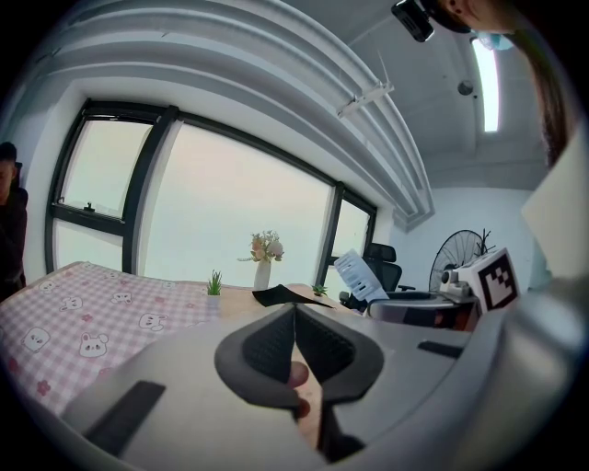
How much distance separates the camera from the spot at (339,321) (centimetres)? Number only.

7.3

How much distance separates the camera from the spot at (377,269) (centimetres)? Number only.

130.0

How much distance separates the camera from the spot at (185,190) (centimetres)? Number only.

81.1

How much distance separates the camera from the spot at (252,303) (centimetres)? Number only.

57.6

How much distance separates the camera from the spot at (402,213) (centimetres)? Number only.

213.9

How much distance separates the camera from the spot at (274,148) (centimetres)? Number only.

104.6

